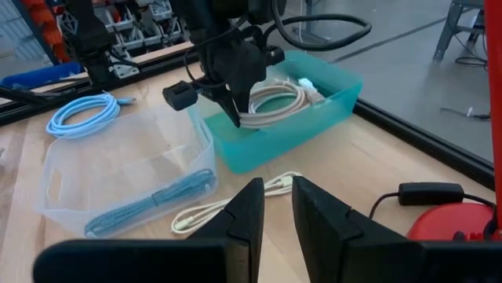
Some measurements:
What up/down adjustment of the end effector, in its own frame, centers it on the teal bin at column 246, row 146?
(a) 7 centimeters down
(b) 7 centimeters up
a
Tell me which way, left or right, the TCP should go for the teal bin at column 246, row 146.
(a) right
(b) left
b
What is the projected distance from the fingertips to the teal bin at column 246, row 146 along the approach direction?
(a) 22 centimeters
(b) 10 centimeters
a
